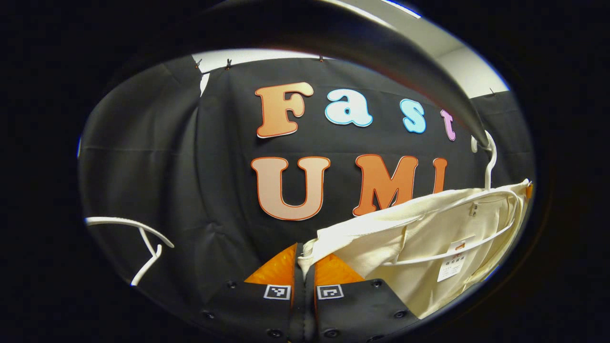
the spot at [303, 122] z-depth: 617 mm.
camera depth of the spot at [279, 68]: 632 mm.
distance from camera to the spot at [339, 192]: 619 mm.
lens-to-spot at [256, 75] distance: 629 mm.
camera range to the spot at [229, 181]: 588 mm.
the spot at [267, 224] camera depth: 610 mm.
